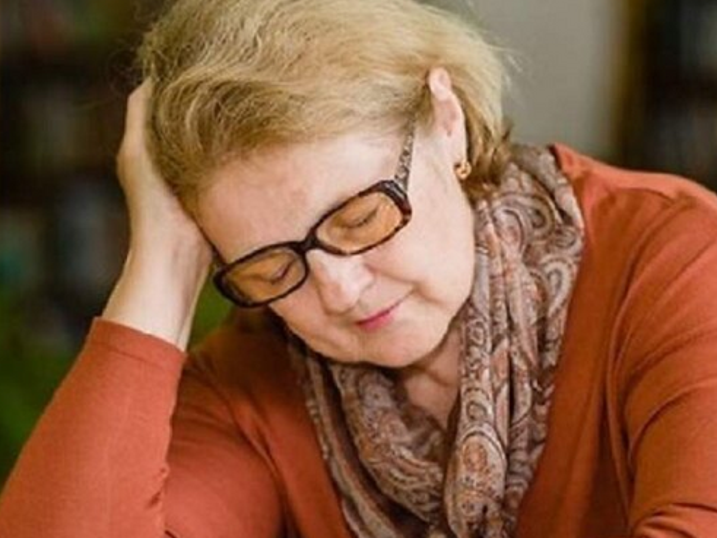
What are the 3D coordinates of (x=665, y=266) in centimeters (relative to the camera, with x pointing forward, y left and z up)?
(309, -24, 0)

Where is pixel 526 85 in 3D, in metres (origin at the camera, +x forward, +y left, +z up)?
(9.53, -0.41, 0.45)

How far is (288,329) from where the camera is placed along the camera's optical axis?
11.4 ft

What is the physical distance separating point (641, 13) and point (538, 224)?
34.4ft

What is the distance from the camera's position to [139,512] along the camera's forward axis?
3123mm

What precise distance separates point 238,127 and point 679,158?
1067 centimetres

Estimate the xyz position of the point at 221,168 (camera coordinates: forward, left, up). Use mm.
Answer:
(3021, 107, 78)

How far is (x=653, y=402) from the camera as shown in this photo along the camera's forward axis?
2938 millimetres

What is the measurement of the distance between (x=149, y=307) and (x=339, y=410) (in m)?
0.28

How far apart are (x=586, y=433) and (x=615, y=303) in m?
0.11

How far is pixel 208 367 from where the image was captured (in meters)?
3.50

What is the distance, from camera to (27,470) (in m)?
3.13

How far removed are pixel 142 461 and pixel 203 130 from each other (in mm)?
291

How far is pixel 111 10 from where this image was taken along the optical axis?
13269mm

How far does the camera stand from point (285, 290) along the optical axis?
3.05 m

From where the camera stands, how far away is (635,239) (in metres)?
3.19

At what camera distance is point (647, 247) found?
316cm

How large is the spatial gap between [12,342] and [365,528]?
191 inches
